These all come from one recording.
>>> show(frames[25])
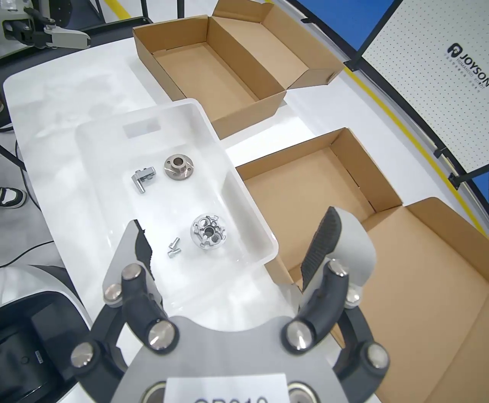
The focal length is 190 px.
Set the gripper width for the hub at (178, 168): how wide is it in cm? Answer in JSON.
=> {"value_cm": 5.5}
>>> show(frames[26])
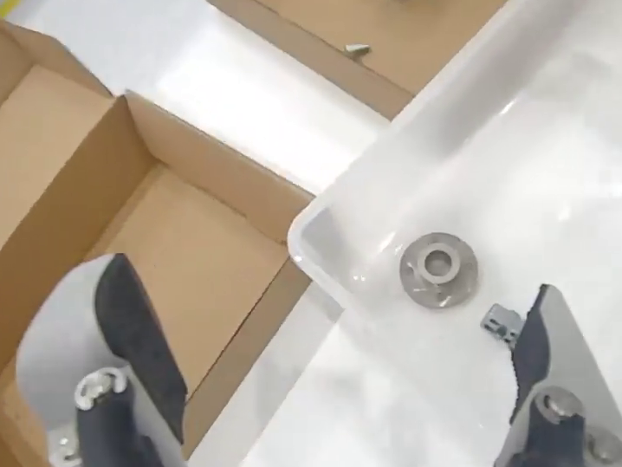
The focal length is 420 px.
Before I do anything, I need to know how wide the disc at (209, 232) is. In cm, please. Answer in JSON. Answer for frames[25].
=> {"value_cm": 5.5}
